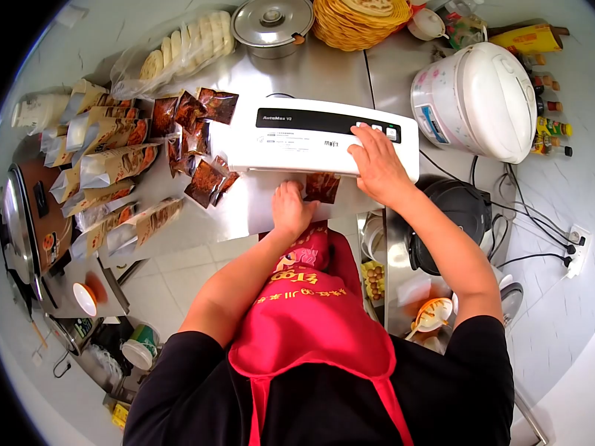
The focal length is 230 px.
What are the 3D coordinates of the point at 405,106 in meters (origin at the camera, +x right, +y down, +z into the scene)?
(0.270, -0.311, 0.490)

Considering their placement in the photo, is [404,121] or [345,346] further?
[404,121]

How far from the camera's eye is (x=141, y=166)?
17.32 inches

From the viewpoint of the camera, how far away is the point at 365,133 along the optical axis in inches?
14.00

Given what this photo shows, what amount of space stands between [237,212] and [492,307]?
0.580 metres

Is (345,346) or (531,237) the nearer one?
(345,346)

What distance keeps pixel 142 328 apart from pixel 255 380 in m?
2.050

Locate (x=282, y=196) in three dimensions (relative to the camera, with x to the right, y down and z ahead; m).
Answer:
(-0.033, -0.060, 0.507)

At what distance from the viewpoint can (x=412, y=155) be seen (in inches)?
16.23

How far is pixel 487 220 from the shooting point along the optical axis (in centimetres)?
51.3

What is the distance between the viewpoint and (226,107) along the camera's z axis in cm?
47.8

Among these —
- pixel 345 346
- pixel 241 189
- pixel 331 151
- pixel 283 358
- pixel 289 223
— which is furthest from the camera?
pixel 241 189

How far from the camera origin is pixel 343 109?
1.345ft

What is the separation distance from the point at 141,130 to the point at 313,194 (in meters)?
0.475

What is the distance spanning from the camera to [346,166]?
0.409 m

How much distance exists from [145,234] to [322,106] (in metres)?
0.430

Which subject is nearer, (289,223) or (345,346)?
(345,346)

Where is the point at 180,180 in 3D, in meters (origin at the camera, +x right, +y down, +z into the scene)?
(-0.308, -0.113, 0.535)

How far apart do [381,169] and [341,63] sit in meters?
0.381

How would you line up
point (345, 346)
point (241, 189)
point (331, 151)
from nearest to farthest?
point (345, 346) < point (331, 151) < point (241, 189)

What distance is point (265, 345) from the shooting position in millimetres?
252

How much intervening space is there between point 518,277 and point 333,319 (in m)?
0.923

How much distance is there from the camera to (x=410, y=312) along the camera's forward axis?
71.5cm
